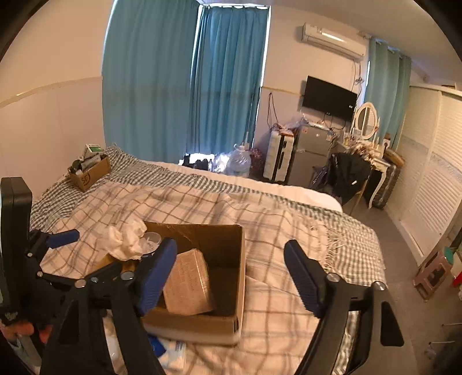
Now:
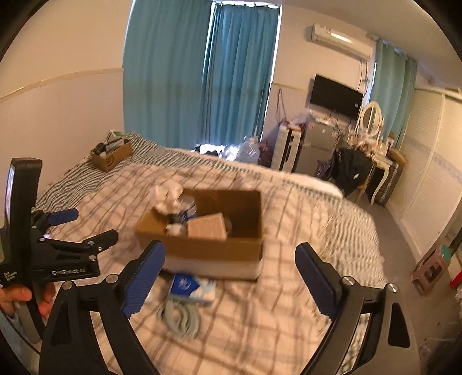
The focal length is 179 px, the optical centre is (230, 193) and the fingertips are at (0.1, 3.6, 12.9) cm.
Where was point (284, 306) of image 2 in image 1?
[271, 368]
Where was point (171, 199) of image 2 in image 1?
[127, 245]
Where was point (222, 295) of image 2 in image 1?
[194, 360]
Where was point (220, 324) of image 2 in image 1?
out of view
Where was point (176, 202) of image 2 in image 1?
[136, 246]
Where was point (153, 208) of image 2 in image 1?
[108, 254]
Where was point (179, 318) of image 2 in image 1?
out of view
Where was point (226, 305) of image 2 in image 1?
[198, 371]
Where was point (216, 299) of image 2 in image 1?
[186, 366]
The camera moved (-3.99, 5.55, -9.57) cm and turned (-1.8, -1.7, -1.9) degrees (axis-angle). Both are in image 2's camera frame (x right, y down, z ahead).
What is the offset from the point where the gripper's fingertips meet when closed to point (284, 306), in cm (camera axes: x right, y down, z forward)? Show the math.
Match in image 1: (271, 368)
Lens distortion: too large to triangulate
Depth by eye ≈ 26.6 cm
Right of the camera ≈ 9.8 cm
Down from the camera ≈ 20.6 cm
Offset = (right, down, depth) - fingertips = (9.8, 20.6, 26.6) - (0.1, 3.6, 12.9) = (9.7, 17.0, 13.7) cm
Between the fingers? no
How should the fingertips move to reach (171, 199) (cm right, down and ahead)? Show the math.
Match in image 1: (127, 245)
Lens distortion: too large to triangulate
Depth by eye ≈ 34.7 cm
Right of the camera ≈ -12.0 cm
Down from the camera ≈ 1.3 cm
Offset = (right, down, depth) - fingertips = (-12.0, 1.3, 34.7) - (0.1, 3.6, 12.9) = (-12.1, -2.3, 21.8) cm
Between the fingers? no
